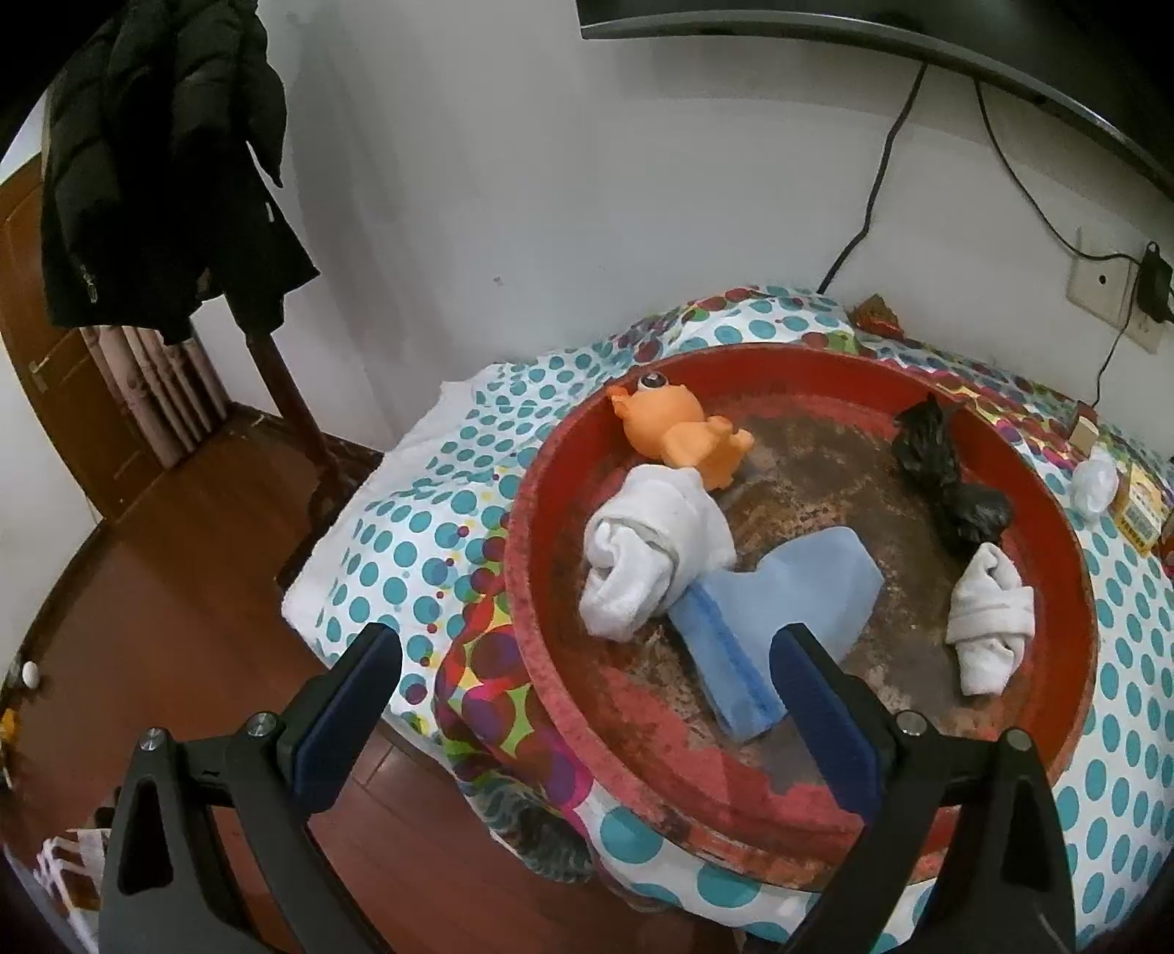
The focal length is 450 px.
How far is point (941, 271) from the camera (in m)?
0.311
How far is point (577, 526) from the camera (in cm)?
24.1
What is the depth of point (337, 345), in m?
0.942
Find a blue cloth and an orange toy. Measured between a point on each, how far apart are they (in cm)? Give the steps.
Blue cloth: pixel (821, 581), depth ≈ 15.2 cm
Orange toy: pixel (666, 425), depth ≈ 23.6 cm
Gap in the image plane ≈ 8.4 cm
Depth gap = 23.6 − 15.2 = 8.4 cm
Straight-line distance = √(gap in the image plane² + depth gap²) = √(8.4² + 8.4²) = 11.9 cm
